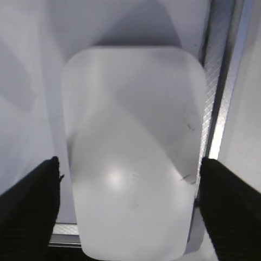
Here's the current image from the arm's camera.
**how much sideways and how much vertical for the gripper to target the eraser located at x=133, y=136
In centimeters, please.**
To point right at the eraser located at x=133, y=136, I need to shift 0.2 cm to the right and 1.6 cm up.

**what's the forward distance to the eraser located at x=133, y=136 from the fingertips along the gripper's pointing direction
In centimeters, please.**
In the pointing direction, the distance still to close between the jaws and the eraser located at x=133, y=136 is 0.7 cm.

